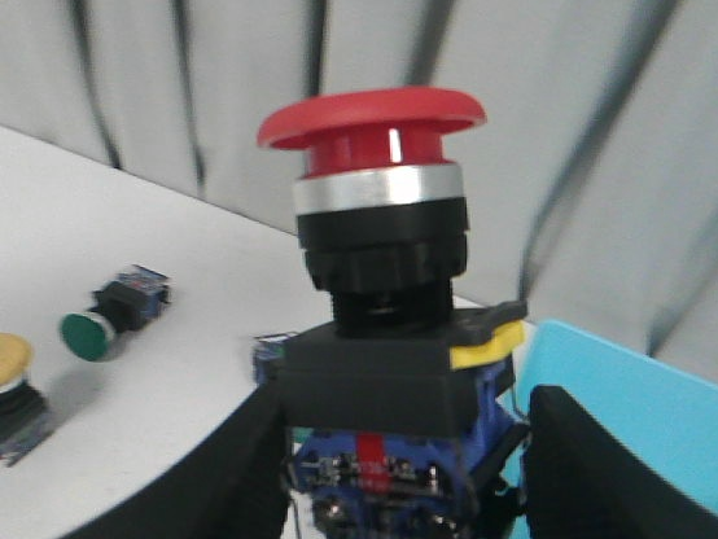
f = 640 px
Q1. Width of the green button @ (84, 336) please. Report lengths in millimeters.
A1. ~36 mm.

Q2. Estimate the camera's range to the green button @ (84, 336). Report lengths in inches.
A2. ~17.6 in.

